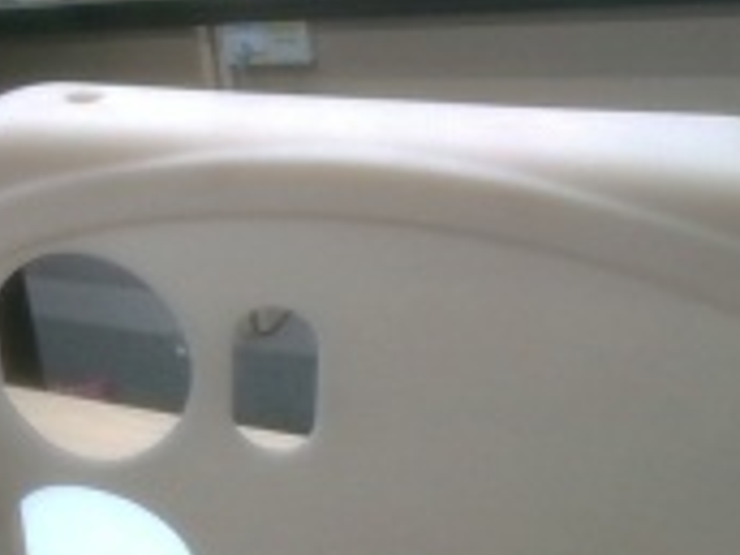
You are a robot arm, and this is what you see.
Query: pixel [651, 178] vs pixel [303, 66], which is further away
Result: Pixel [303, 66]
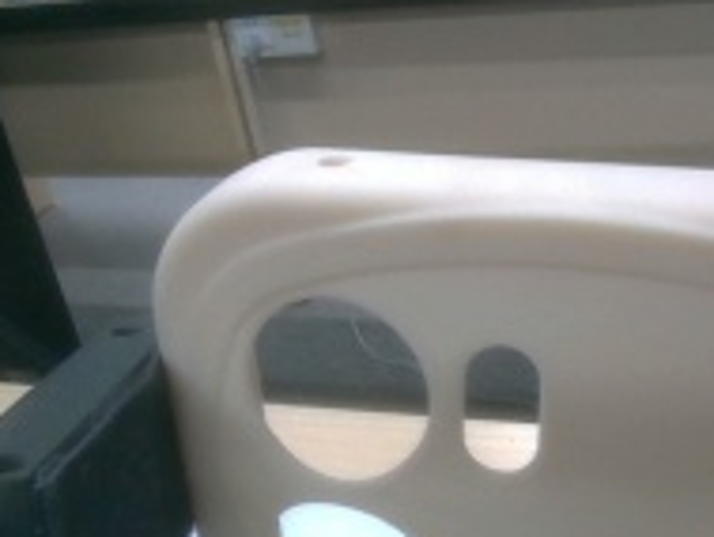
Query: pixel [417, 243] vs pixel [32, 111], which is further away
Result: Pixel [32, 111]
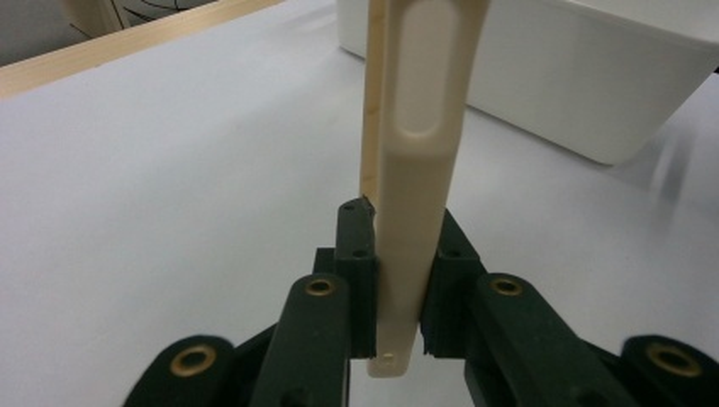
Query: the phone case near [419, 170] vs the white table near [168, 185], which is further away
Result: The white table
